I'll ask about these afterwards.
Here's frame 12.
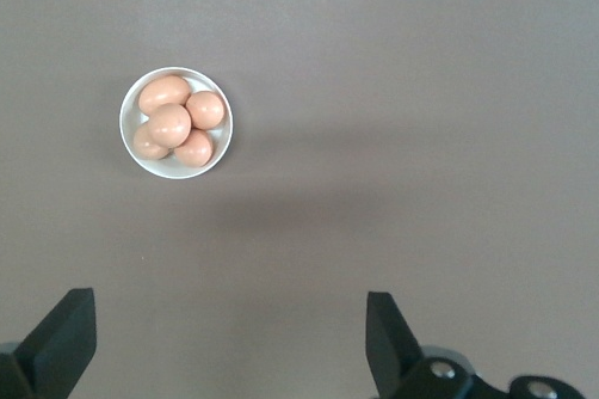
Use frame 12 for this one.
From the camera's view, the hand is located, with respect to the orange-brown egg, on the right.
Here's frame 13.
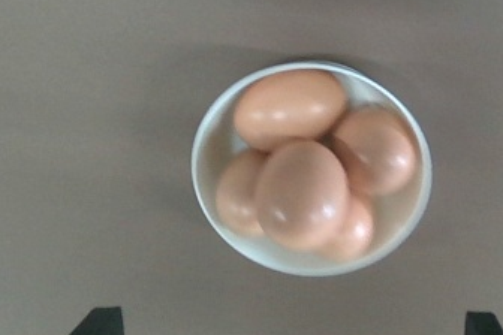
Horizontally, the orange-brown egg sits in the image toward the right.
